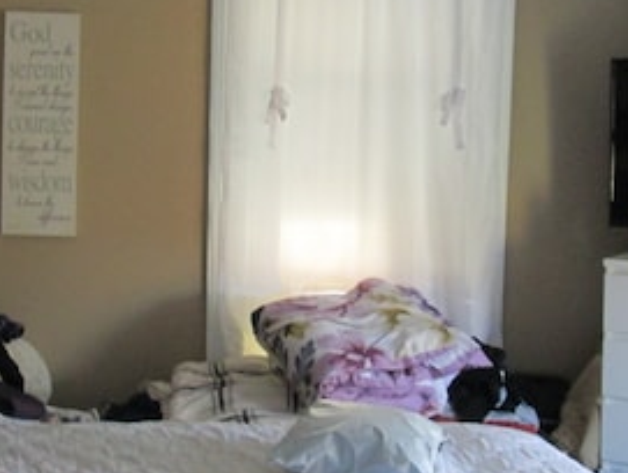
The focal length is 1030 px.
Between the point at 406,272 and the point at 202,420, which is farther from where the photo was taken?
the point at 406,272

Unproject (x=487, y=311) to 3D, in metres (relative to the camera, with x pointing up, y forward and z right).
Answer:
(-0.27, 3.75, 0.62)

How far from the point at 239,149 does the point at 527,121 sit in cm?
106

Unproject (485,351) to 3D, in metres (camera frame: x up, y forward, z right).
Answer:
(-0.37, 3.40, 0.55)

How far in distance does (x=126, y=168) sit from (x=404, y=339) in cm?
118

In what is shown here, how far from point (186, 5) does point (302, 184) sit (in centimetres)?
75

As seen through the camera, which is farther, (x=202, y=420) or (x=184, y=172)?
(x=184, y=172)

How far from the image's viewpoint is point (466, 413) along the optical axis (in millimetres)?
3233

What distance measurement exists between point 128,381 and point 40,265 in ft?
1.71

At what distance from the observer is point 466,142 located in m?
3.71

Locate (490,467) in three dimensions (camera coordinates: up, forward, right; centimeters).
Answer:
(-52, 240, 40)

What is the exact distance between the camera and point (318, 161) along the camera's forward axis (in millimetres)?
3661

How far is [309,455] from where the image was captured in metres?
2.25

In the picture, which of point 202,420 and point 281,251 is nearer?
point 202,420

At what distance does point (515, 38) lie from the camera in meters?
3.75

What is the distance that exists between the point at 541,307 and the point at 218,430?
5.45ft

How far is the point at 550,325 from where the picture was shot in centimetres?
385

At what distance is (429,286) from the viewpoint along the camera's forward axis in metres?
3.73

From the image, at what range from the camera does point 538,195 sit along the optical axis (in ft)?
12.5

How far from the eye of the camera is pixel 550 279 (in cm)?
384

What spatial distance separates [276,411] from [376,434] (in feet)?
3.06
